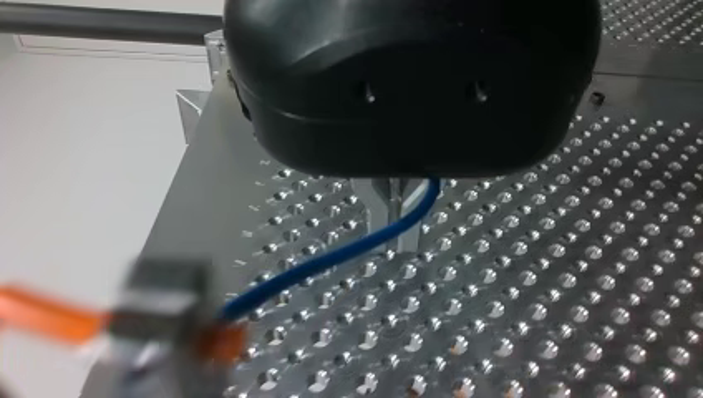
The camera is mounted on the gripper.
As for the spot at (x=82, y=256) and the spot at (x=650, y=193), the farther away is the spot at (x=82, y=256).
The real-world distance between the spot at (x=148, y=178) and the spot at (x=77, y=276) is approximately 338mm.
The distance from the camera to the spot at (x=148, y=178) is 1323mm.
Seen from the camera, the spot at (x=113, y=229) lies at a depth of 1185mm.
The camera sees the spot at (x=88, y=151) at a depth of 1388mm.
The estimated depth of the spot at (x=2, y=244) from the camera is 1124mm.
In this image, the depth of the spot at (x=77, y=276) is roughly 1076mm.
The spot at (x=88, y=151) and the spot at (x=2, y=244) sit about 361mm from each other.
